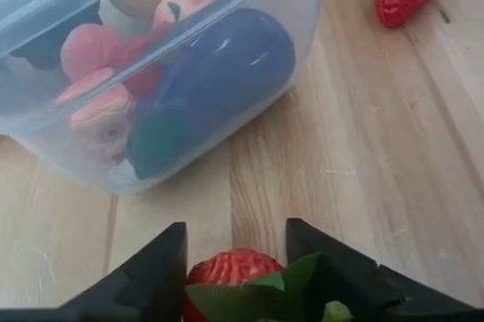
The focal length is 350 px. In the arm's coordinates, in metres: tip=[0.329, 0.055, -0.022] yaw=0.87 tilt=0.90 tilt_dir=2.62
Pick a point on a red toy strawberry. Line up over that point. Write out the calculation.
Red toy strawberry: pixel (229, 285)
Spot straight below the gripper: (239, 239)
Error right in the picture ≈ 0.000 m
Error up in the picture ≈ -0.021 m
Picture right, in the arm's axes = (cos(yaw), sin(yaw)) = (cos(0.87), sin(0.87)) = (0.645, 0.764)
Picture up, in the arm's axes = (-sin(yaw), cos(yaw)) = (-0.764, 0.645)
Move = error right × picture right + error up × picture up = 0.000 × (0.645, 0.764) + (-0.021) × (-0.764, 0.645) = (0.016, -0.014) m
New position = tip + move = (0.329, 0.055) + (0.016, -0.014) = (0.345, 0.041) m
Length of the move = √(0.016² + (-0.014)²) = 0.021 m
Lined up before the move (within 0.02 m)? 0.021 ≥ 0.02, so no
